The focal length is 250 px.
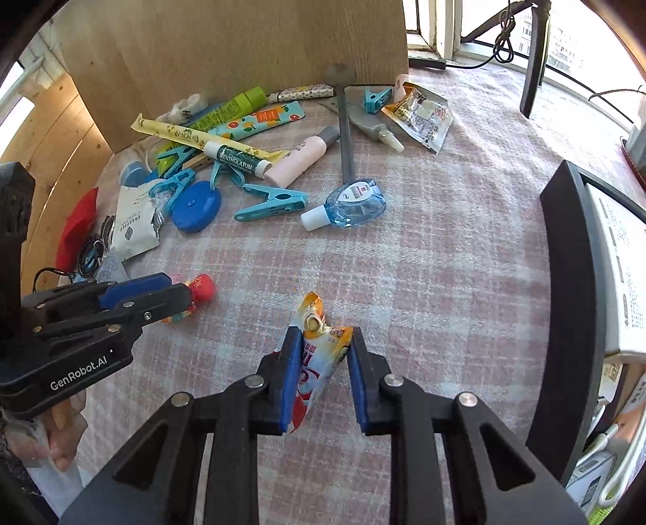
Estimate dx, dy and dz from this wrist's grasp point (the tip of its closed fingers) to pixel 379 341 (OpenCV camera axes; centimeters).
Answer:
(3.1, 0.5, 0.8)

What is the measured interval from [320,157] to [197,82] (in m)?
0.233

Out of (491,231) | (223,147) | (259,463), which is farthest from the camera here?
(223,147)

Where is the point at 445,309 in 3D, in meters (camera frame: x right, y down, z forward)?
(0.073, 0.024, 0.135)

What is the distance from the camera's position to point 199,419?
0.203ft

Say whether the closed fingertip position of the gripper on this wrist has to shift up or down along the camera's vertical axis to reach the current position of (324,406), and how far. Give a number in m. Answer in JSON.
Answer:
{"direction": "down", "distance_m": 0.043}

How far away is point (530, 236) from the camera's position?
0.441 feet

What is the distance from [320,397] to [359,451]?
0.138 feet

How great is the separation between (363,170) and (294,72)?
167 millimetres

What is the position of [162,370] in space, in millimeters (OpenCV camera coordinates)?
(-130, 81, 158)

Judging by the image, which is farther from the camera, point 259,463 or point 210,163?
point 210,163

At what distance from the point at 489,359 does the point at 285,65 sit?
13.11 inches

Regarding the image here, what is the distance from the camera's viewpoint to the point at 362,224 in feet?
0.538

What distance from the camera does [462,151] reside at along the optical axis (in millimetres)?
169

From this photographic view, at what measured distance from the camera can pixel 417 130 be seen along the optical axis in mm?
174

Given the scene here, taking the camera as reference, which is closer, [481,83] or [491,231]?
[491,231]

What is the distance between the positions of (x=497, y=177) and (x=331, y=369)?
18.6 cm

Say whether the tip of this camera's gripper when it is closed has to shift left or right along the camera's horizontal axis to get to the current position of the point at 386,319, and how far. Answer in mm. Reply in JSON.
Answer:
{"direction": "right", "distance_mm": 35}

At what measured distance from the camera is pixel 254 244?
0.579 ft

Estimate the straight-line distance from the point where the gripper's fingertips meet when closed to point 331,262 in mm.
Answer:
51

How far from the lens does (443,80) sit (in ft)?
0.687

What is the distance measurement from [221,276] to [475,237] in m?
0.181

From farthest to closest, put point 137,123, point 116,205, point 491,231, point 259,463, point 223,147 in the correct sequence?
point 116,205
point 137,123
point 223,147
point 491,231
point 259,463

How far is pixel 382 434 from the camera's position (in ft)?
0.214

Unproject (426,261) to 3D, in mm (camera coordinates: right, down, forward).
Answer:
(64, -5, 147)

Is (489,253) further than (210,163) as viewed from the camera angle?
No

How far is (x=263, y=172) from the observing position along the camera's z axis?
18.5 centimetres
